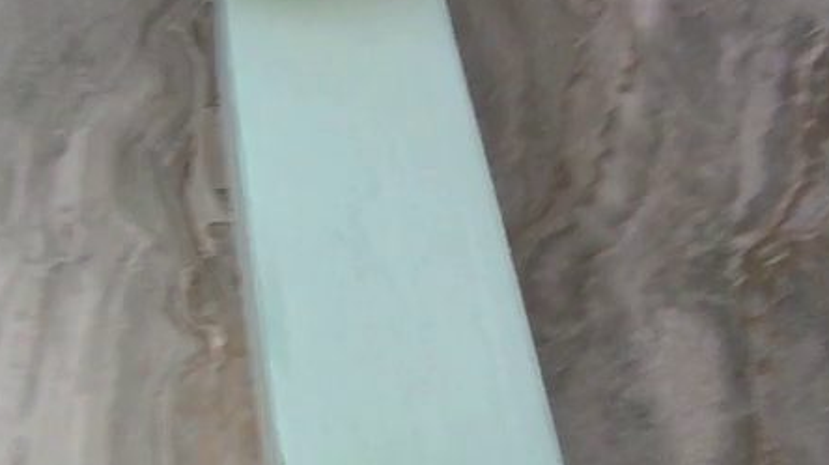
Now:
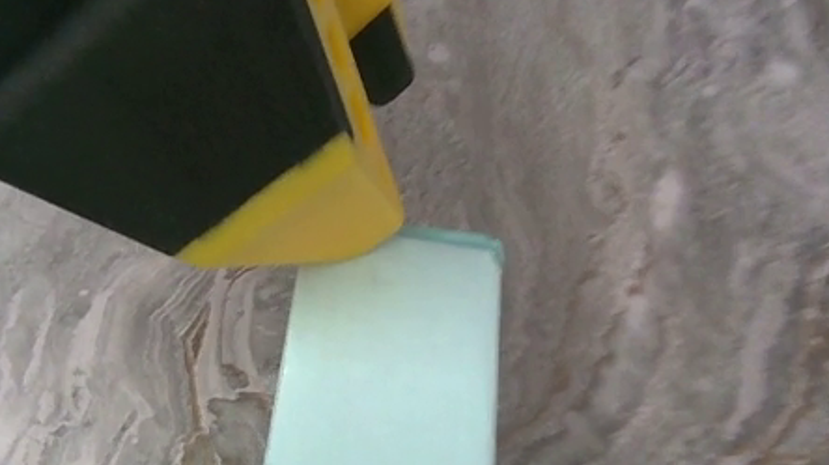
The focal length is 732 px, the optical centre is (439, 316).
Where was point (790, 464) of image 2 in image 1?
[799, 238]
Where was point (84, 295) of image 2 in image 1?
[60, 134]
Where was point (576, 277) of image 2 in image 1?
[565, 79]
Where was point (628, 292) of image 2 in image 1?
[619, 90]
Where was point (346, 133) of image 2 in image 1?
moved
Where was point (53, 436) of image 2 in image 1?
[50, 272]
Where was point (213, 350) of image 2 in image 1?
[206, 176]
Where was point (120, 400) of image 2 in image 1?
[115, 232]
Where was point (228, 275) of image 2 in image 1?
[212, 103]
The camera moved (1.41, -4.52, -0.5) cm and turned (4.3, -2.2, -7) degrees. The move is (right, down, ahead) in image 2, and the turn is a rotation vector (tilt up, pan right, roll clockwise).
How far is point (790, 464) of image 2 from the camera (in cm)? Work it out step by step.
Same point in image 1: (799, 238)
Lens distortion: small
Without the rotation = (799, 238) rotated by (-4.3, 2.2, 7) degrees = (837, 339)
Shift in y = 339 - 464 = -125 px
Pixels from centre = 339 - 316 = 23 px
Depth = (focal length × move down - pixels from centre × move ahead) / shift = (732 × (-4.52) - 23 × (-0.5)) / (-125) = (-3308.64 - (-11.5)) / (-125) = -3297.14 / (-125) = 26.4 cm
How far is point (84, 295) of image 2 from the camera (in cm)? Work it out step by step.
Same point in image 1: (60, 134)
Lens distortion: small
Without the rotation = (60, 134) rotated by (-4.3, 2.2, 7) degrees = (122, 153)
Shift in y = 153 - 295 = -142 px
Pixels from centre = 153 - 316 = -163 px
Depth = (focal length × move down - pixels from centre × move ahead) / shift = (732 × (-4.52) - (-163) × (-0.5)) / (-142) = (-3308.64 - 81.5) / (-142) = -3390.14 / (-142) = 23.9 cm
